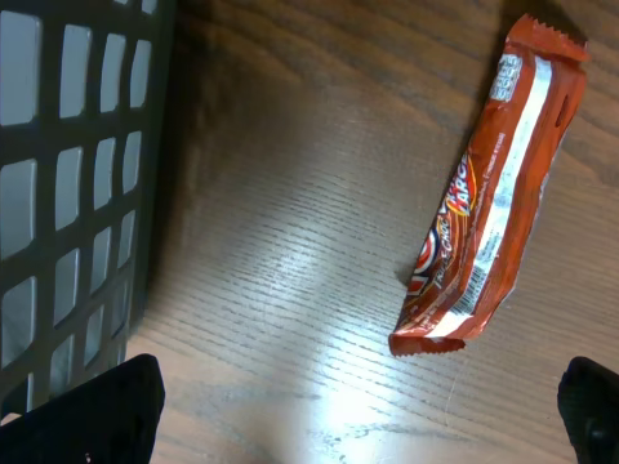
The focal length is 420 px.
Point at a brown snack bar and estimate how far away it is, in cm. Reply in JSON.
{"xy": [462, 282], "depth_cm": 21.0}
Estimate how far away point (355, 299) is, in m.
0.250
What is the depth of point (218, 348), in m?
0.267
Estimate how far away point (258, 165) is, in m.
0.229
